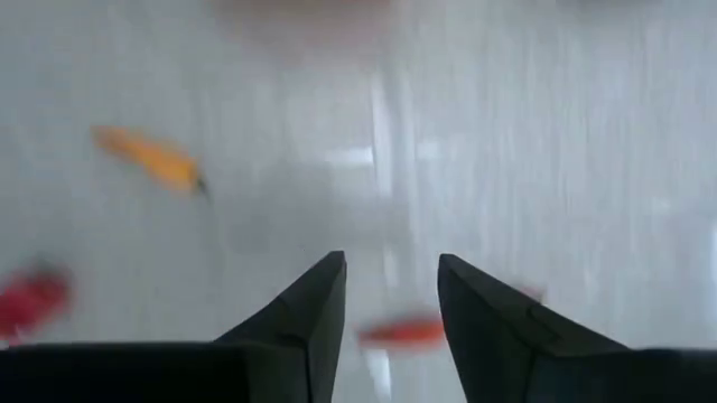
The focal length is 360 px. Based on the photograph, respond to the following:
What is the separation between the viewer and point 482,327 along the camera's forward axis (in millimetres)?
75

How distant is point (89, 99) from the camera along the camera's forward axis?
19.2cm

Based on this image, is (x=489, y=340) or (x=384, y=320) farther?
(x=384, y=320)

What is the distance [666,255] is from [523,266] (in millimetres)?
108

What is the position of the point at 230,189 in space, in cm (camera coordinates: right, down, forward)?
(-7.3, -0.8, 20.6)

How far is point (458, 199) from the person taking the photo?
0.741ft

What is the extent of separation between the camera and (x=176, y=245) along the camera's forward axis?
20.4 cm

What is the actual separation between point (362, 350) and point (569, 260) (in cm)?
14.9

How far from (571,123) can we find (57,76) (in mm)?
300

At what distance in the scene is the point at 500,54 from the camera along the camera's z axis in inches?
8.78

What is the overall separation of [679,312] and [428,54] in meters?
0.253

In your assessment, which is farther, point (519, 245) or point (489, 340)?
point (519, 245)

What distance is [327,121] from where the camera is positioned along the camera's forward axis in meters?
0.211

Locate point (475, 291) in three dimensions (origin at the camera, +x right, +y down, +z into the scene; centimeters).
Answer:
(2.5, 1.9, 7.8)

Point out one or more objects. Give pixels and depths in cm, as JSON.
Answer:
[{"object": "carrot", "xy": [150, 160], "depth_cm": 19.1}]

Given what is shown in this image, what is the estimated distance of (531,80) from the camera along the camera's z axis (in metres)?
0.227

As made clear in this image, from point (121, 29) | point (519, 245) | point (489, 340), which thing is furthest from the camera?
point (519, 245)

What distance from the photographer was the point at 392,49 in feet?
0.700
